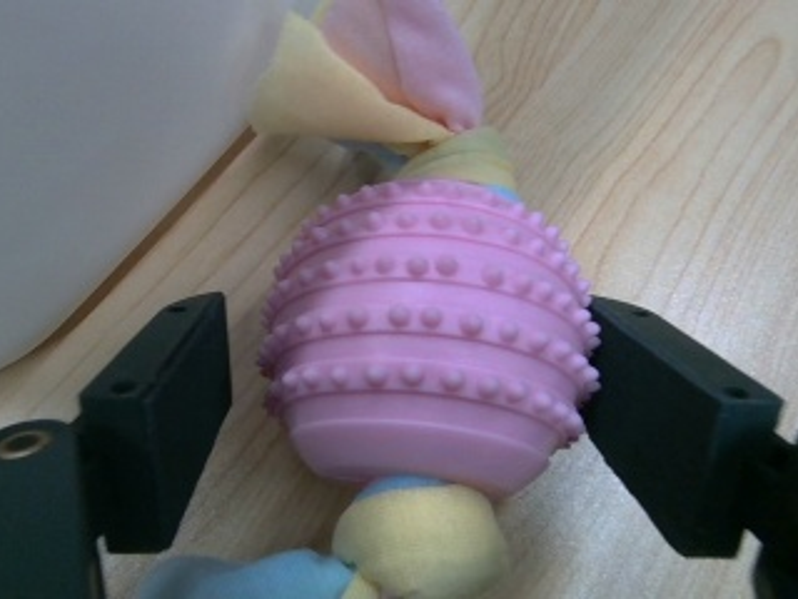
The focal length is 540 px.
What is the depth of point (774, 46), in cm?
15.4
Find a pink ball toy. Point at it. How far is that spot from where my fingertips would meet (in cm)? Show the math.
Where the fingertips would meet: at (398, 330), depth ≈ 11.2 cm
Pink ball toy: at (432, 340), depth ≈ 6.6 cm
Ahead = object depth - fingertip depth = 6.6 - 11.2 = -4.6 cm
Right of the fingertips ≈ 0.0 cm
Down from the fingertips ≈ -0.2 cm
Straight-line distance = √(ahead² + right² + down²) = √((-4.6)² + 0.0² + (-0.2)²) = 4.6 cm
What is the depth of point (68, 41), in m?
0.078
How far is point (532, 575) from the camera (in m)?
0.110
